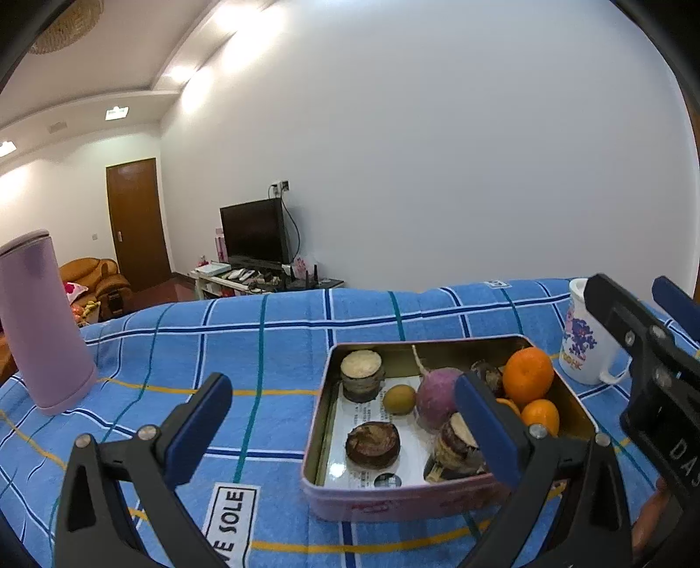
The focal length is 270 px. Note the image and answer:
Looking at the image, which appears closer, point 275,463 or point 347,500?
point 347,500

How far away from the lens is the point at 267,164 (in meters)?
1.745

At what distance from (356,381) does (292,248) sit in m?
1.695

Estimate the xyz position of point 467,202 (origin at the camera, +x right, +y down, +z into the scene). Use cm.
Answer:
(56.5, -43.7, 106.8)

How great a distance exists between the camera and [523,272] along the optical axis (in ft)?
3.297

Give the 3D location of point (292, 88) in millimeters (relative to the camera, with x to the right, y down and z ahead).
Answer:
(-339, -1428, 1380)

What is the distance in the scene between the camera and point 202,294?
2.345 meters

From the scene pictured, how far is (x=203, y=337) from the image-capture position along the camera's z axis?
0.969 ft

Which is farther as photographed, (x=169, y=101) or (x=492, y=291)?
(x=169, y=101)

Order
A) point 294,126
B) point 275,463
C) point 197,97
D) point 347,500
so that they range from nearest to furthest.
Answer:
point 347,500
point 275,463
point 294,126
point 197,97

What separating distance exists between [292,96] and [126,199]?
340.7 centimetres

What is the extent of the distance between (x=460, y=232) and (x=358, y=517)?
4.035 ft

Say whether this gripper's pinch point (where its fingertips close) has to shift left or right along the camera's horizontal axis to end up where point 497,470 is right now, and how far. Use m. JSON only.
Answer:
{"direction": "right", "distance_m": 0.050}

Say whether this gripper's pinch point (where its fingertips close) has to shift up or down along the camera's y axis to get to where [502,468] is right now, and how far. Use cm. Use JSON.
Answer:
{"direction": "down", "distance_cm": 1.9}

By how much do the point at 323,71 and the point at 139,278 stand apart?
3.958 meters

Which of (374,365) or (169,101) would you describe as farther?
(169,101)

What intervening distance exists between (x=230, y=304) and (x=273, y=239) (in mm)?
1501

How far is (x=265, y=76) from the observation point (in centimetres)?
146.4

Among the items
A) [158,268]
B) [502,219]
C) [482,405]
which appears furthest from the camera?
[158,268]

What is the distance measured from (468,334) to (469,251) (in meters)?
1.003

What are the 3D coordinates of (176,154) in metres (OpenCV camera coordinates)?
(-2.248, -1.967, 2.717)

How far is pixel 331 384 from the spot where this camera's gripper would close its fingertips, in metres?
0.122

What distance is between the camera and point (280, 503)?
14.1 cm

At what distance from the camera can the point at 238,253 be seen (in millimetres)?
2060

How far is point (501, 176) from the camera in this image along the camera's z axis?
92.3 cm

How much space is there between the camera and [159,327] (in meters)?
0.301

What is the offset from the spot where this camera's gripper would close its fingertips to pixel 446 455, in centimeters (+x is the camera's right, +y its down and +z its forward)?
(6.7, 6.6, 1.1)
